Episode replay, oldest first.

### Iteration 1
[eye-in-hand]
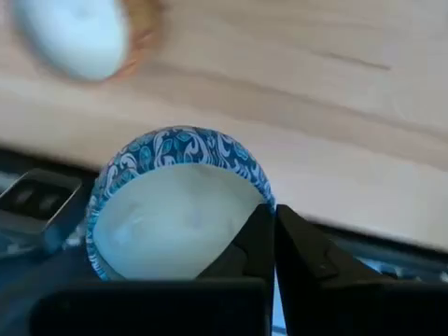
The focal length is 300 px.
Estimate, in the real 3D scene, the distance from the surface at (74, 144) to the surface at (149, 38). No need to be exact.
115 millimetres

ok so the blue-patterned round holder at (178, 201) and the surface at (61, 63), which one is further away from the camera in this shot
the surface at (61, 63)

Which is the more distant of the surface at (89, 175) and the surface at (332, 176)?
the surface at (89, 175)

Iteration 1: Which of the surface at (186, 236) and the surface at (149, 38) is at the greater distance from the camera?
the surface at (149, 38)

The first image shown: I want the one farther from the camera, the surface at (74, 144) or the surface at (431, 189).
the surface at (74, 144)


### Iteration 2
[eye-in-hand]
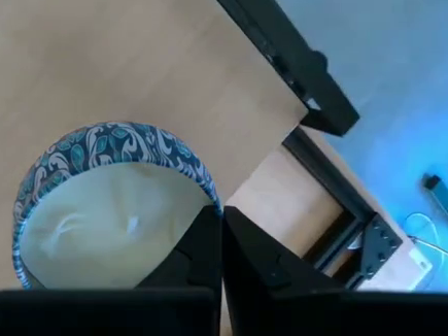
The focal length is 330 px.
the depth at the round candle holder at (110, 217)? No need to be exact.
105 millimetres


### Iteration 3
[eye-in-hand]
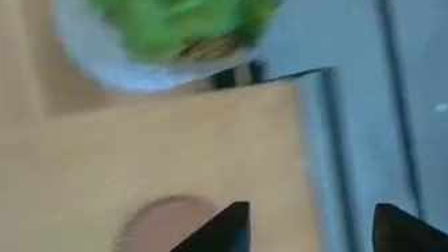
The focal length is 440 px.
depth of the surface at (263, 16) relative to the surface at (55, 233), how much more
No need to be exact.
63 millimetres

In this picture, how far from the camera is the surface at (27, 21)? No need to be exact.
361 millimetres

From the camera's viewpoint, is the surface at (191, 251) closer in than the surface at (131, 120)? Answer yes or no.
yes

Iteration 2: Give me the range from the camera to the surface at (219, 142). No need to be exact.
162 millimetres


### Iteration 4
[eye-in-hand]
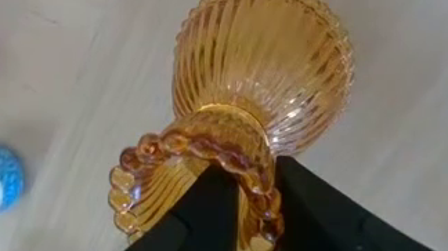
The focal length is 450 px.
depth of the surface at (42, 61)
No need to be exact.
374 millimetres

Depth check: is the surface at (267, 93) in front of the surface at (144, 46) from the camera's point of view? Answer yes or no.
yes

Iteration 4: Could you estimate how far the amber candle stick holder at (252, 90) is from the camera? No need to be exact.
125 millimetres

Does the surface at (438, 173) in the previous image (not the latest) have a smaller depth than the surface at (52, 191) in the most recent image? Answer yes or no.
no


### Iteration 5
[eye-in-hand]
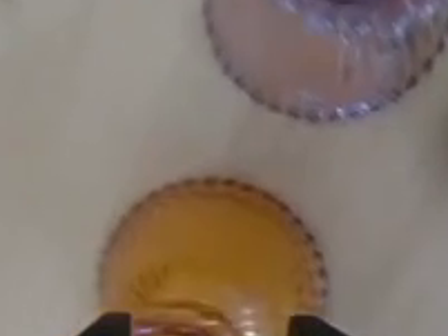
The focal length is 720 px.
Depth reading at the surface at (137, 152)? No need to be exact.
222 millimetres

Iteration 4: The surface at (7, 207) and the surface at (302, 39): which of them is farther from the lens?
the surface at (7, 207)

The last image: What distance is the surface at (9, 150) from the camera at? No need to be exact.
225 millimetres

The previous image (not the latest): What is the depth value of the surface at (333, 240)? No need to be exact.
68 millimetres

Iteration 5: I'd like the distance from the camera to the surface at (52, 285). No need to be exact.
227 millimetres

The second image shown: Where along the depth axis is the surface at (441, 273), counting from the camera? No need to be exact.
1836 millimetres

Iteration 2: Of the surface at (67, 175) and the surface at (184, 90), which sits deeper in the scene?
the surface at (184, 90)

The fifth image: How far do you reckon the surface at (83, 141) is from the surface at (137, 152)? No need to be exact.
17 millimetres

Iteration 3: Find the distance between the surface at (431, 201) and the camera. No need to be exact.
1850 millimetres

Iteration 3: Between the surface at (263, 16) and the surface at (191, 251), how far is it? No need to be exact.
229 millimetres

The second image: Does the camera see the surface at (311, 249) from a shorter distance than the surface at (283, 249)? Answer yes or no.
no

